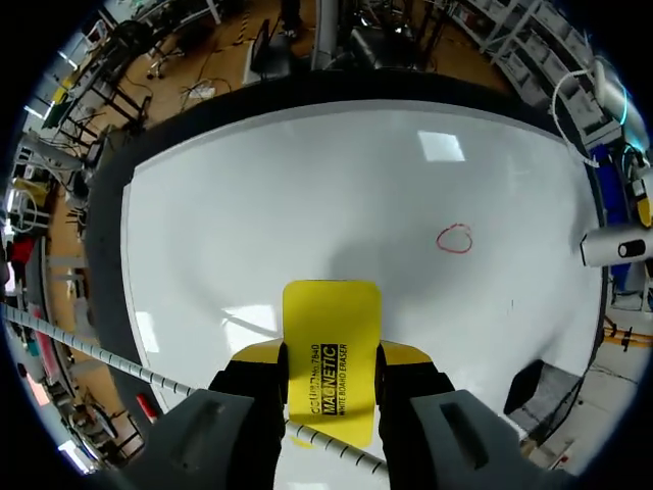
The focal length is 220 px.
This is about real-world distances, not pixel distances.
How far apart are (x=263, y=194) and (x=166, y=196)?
0.120 meters

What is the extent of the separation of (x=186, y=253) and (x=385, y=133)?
22.7 cm

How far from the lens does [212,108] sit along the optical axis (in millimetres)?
190

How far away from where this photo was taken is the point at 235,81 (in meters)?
0.994

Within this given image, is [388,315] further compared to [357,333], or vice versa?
[388,315]

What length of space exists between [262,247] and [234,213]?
0.138ft

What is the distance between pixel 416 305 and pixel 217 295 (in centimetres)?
17.8

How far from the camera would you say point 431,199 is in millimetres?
180

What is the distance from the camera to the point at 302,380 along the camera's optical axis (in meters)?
0.088

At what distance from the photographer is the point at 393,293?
0.174 meters

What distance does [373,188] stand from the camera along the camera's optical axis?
0.591ft

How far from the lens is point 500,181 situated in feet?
0.597

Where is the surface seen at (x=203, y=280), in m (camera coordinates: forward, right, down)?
(0.174, -0.119, 0.028)

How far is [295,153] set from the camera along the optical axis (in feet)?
0.597

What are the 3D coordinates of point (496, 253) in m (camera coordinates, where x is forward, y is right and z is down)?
(0.177, 0.172, 0.004)

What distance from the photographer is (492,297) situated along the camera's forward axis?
174 mm

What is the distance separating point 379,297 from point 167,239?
209mm

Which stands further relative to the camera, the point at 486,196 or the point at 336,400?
the point at 486,196

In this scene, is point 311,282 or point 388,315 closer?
point 311,282

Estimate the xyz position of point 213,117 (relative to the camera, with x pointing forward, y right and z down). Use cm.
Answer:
(18.8, -13.7, -15.3)

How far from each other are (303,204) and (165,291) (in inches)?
6.68
